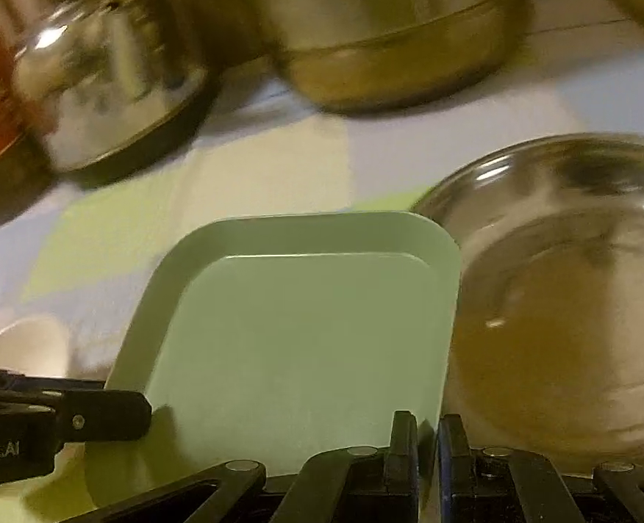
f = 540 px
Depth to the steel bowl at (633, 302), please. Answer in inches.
Close to 9.4 in.
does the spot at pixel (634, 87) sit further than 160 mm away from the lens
Yep
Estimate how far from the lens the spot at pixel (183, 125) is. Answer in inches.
About 22.1 in from the camera.
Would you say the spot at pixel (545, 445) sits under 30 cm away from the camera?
Yep
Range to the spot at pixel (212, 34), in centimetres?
The spot at pixel (212, 34) sits about 63.7 cm away.
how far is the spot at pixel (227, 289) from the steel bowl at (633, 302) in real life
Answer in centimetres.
Best guess: 19.1 cm.
